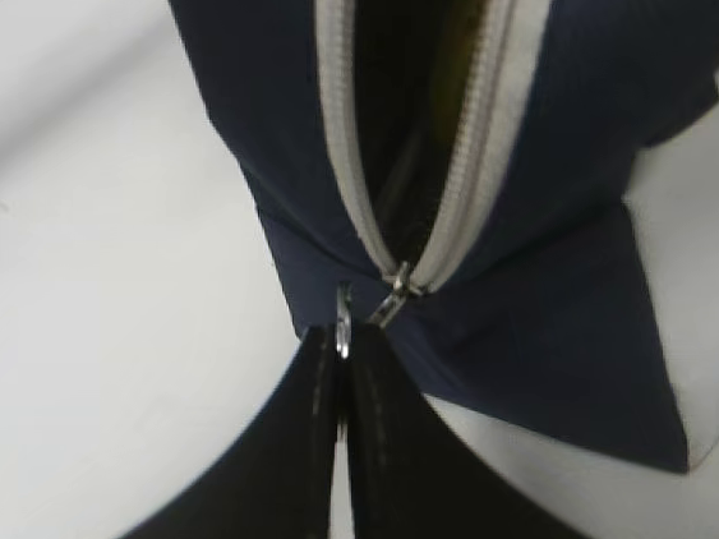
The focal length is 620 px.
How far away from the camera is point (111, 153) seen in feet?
1.289

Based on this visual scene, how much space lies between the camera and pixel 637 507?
0.199 meters

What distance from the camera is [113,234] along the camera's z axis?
1.136ft

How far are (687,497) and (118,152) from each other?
0.348 metres

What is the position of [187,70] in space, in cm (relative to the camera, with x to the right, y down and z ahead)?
(-11.9, -13.7, 42.4)

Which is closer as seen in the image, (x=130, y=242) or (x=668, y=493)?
(x=668, y=493)

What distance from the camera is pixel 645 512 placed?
198 mm

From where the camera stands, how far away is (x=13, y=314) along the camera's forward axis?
13.18 inches

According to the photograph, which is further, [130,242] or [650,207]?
[130,242]

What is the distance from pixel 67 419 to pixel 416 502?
0.867 ft

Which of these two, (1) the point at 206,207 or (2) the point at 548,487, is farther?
(1) the point at 206,207

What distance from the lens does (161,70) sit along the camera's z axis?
1.425ft

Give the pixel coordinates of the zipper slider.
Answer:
(397, 288)

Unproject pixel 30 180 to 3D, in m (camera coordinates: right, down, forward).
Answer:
(-0.213, -0.058, 0.403)

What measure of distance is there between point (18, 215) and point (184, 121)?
11.7 centimetres

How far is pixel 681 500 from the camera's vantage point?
19.6cm

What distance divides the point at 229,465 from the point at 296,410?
0.048 feet

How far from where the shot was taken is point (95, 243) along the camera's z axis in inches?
13.64
